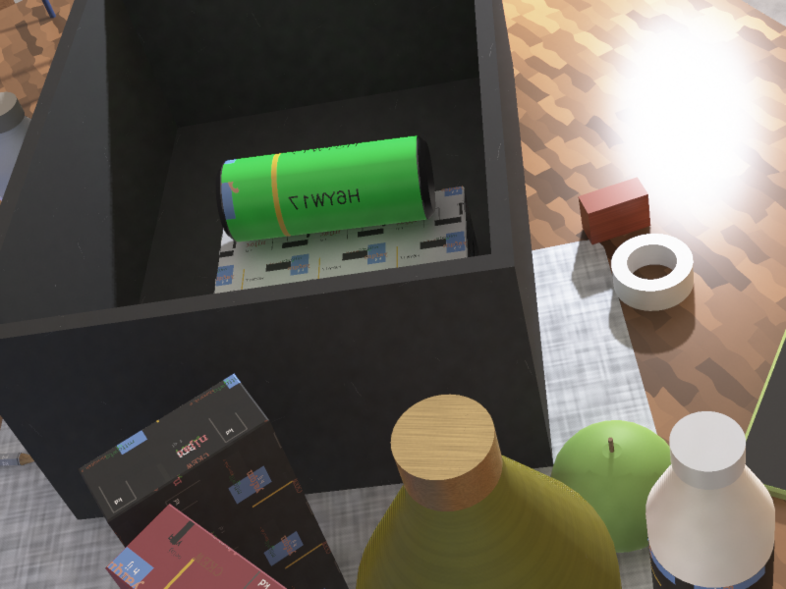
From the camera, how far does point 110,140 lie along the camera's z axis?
850mm

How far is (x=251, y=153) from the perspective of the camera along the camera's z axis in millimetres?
956

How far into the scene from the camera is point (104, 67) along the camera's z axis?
0.858m

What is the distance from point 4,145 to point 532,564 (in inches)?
23.05

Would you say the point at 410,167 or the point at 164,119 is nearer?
the point at 410,167

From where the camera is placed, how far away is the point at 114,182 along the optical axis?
847mm

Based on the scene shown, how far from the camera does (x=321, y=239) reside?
2.512 feet

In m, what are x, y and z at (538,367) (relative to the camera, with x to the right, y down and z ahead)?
(0.084, 0.042, 0.677)

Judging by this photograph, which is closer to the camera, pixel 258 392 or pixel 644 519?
pixel 644 519

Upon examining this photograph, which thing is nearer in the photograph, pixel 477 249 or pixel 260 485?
pixel 260 485

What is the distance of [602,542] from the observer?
381mm

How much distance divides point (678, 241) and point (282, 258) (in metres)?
0.259

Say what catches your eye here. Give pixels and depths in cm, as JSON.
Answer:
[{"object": "bottle", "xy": [709, 511], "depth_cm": 48.4}, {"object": "can", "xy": [326, 189], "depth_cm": 72.6}]

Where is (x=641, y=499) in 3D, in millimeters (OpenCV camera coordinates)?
(127, 105, 600)

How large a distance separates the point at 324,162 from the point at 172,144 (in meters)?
0.294

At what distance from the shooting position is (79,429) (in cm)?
67.0

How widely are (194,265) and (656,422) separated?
0.368m

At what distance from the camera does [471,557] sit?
0.343 meters
